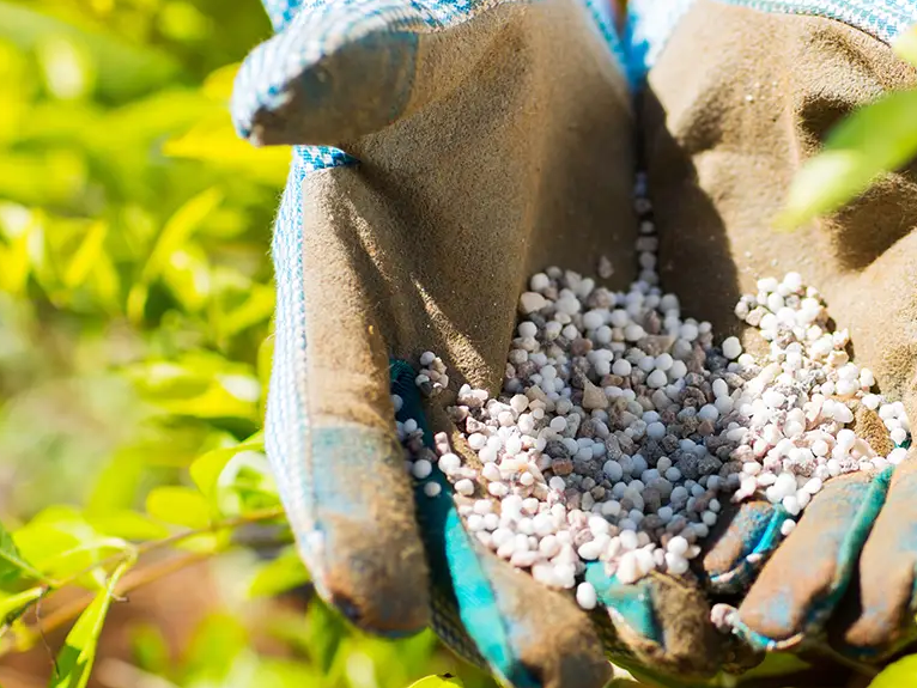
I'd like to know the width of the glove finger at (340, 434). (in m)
0.025 m
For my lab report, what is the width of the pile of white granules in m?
0.109 m
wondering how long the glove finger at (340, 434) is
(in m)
0.095 m end to end.
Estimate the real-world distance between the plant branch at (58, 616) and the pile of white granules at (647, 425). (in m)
Estimated: 0.160 m.
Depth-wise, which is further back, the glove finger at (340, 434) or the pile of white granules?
The pile of white granules is further away.
